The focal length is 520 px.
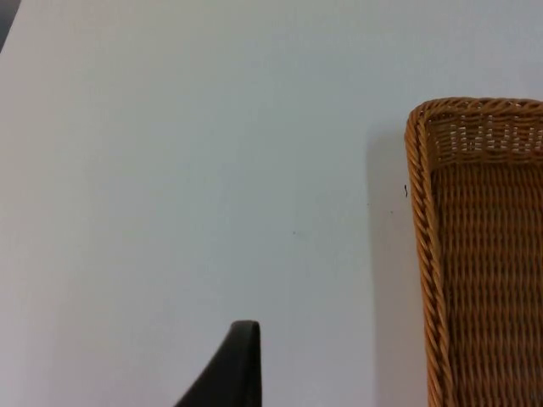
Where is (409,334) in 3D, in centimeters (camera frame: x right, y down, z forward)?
(10.4, 9.4, 40.3)

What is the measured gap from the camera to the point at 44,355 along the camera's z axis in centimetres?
40.0

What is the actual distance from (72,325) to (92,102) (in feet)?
0.77

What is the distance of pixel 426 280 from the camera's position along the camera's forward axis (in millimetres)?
357

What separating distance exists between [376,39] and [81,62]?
319 millimetres

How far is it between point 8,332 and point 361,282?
281 mm

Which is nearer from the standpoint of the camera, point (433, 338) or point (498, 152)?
point (433, 338)

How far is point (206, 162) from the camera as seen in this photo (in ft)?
1.61

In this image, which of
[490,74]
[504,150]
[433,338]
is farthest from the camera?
[490,74]

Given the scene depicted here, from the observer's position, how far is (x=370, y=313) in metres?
0.41

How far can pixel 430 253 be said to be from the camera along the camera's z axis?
1.205 feet

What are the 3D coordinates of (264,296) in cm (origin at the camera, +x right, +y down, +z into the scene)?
(-0.9, 6.8, 42.1)

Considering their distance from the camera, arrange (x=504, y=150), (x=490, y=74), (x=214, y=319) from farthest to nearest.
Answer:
(x=490, y=74) > (x=504, y=150) > (x=214, y=319)

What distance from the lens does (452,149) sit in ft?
1.51

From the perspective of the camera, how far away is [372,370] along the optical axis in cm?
39.0

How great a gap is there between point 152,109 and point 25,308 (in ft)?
0.73

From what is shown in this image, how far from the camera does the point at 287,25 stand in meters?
0.59

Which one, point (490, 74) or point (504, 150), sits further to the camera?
point (490, 74)

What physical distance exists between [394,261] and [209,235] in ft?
0.52

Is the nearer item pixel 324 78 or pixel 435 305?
pixel 435 305

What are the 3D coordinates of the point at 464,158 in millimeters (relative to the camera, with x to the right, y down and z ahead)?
(169, -48, 468)

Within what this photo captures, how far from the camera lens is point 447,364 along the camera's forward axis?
0.33 meters

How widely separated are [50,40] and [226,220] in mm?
311
